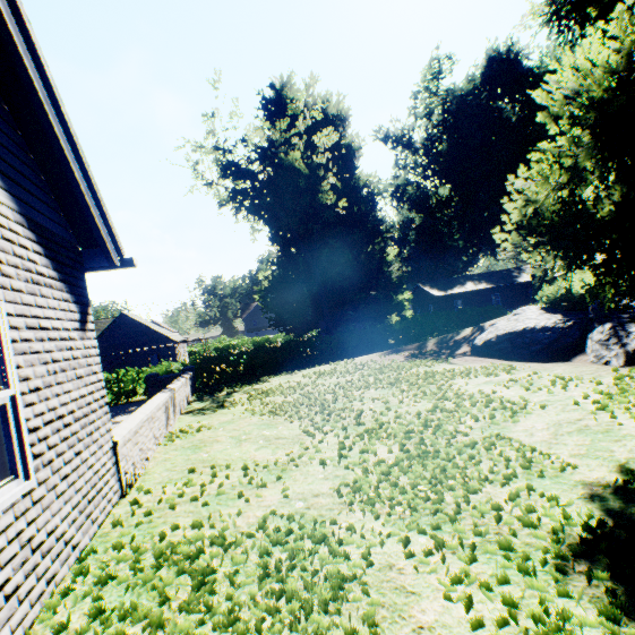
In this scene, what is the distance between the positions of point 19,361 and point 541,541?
4.69m

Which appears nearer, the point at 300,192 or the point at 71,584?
the point at 71,584

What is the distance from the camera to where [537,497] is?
348cm

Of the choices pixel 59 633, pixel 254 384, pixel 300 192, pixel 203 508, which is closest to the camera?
pixel 59 633

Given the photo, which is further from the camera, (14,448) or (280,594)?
(14,448)

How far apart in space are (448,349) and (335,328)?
60.3 ft

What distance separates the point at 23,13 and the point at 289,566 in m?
5.42

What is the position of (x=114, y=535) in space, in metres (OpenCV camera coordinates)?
(-2.21, 2.40, 3.97)

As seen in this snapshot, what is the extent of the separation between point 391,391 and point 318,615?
7000 millimetres

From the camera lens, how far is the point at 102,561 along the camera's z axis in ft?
10.7

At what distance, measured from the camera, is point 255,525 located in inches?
149

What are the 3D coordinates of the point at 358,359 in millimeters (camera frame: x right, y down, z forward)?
(1919, 1958, 16742)

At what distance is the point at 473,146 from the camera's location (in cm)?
3651

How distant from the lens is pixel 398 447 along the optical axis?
5.21 m

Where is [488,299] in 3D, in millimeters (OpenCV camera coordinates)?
(21810, -2268, 45642)

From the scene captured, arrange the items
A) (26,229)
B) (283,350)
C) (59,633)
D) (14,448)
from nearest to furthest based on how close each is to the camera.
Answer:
1. (59,633)
2. (14,448)
3. (26,229)
4. (283,350)

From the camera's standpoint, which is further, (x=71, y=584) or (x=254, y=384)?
(x=254, y=384)

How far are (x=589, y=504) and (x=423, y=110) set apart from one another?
44246 mm

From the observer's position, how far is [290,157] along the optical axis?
23355 mm

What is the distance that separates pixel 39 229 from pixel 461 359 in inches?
451

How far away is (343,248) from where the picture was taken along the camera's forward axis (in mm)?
31523

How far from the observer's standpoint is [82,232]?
5.03 m

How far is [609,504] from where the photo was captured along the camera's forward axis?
318 cm
